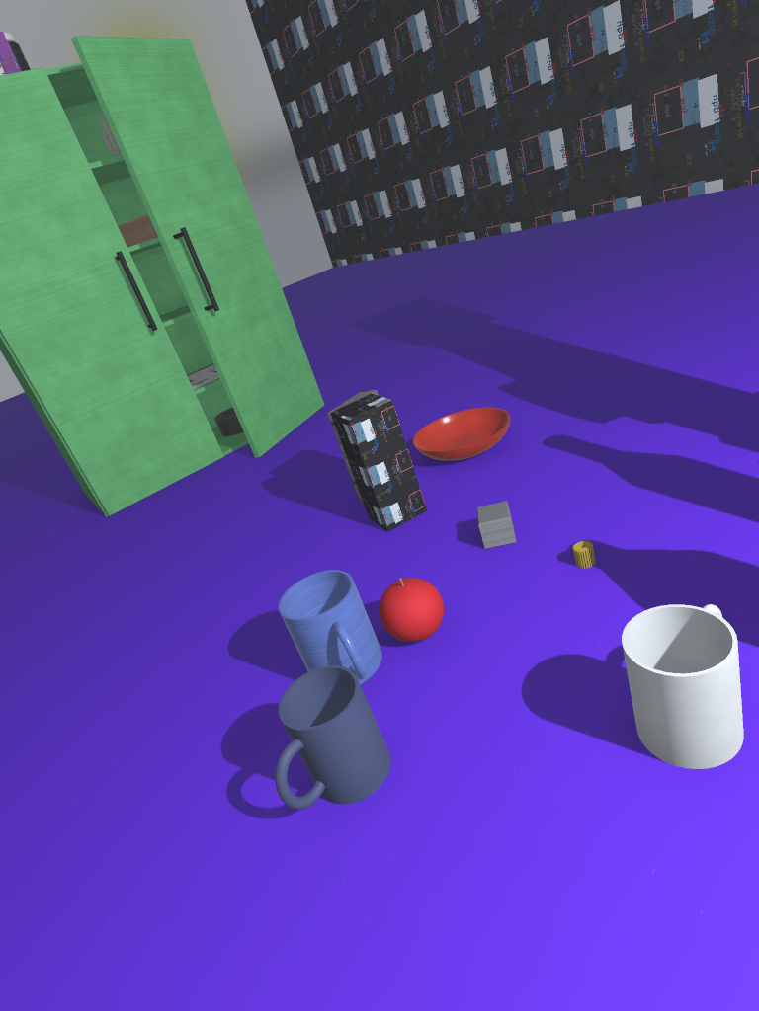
Q1. Depth comparison between the surface at (x=510, y=712) and the surface at (x=656, y=941): which is farther?
[a] the surface at (x=656, y=941)
[b] the surface at (x=510, y=712)
A1. [b] the surface at (x=510, y=712)

Q2. Assess if the mug located at (x=331, y=624) is at a larger distance from the camera than the surface at (x=361, y=237).
[a] Yes
[b] No
A2. [b] No

Q3. Based on this photo, what's the distance between the gear located at (x=584, y=554) and the mug located at (x=331, y=624)?
[a] 30.6cm
[b] 62.2cm
[c] 43.7cm
A3. [a] 30.6cm

Q4. distance from camera to the gear located at (x=584, y=554)?
[a] 71.7cm
[b] 223.5cm
[c] 126.6cm
[d] 394.5cm
A4. [a] 71.7cm

Q5. Judging from the image, how far is the surface at (x=336, y=657) from the surface at (x=510, y=712)?
[a] 18.6cm
[b] 33.2cm
[c] 5.8cm
[d] 10.4cm
A5. [a] 18.6cm

